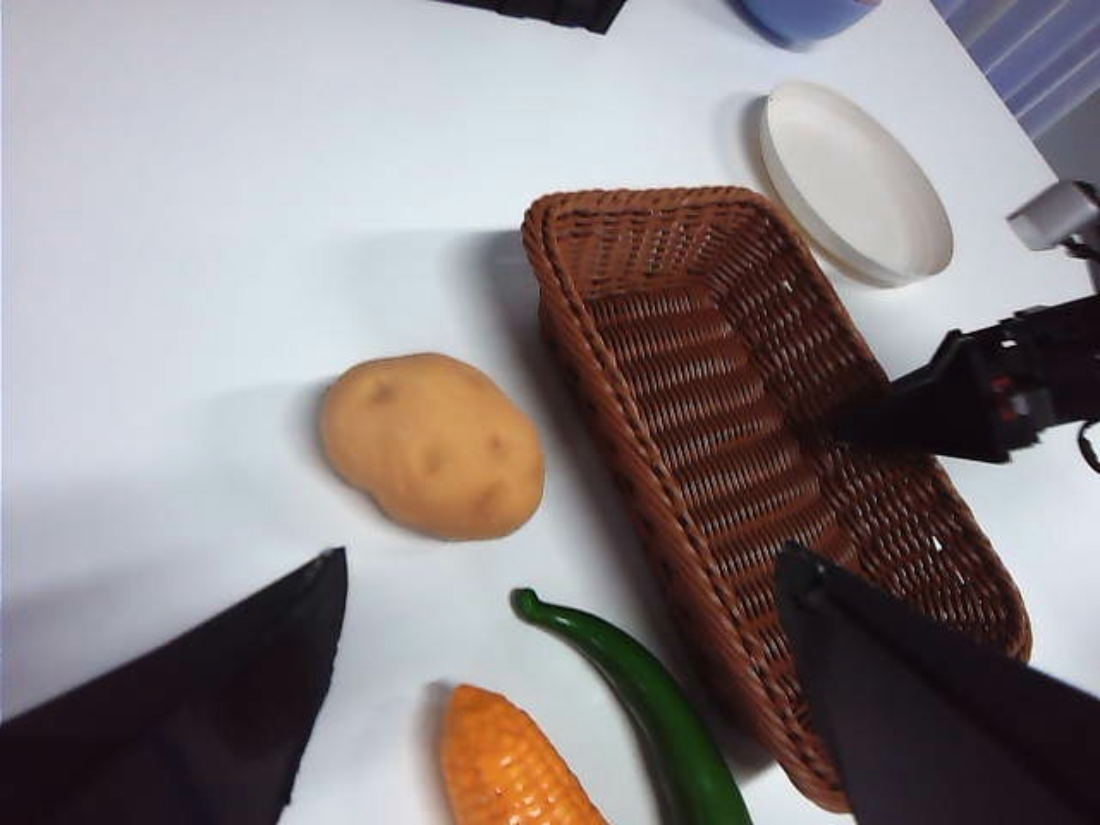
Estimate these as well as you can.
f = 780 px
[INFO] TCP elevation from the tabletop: 19.0 cm
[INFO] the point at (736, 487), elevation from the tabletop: 1.6 cm
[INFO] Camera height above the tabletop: 30.2 cm
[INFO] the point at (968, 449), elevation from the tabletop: 10.1 cm
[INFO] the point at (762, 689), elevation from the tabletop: 7.2 cm
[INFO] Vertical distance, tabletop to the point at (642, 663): 2.2 cm
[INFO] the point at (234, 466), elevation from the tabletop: 0.0 cm
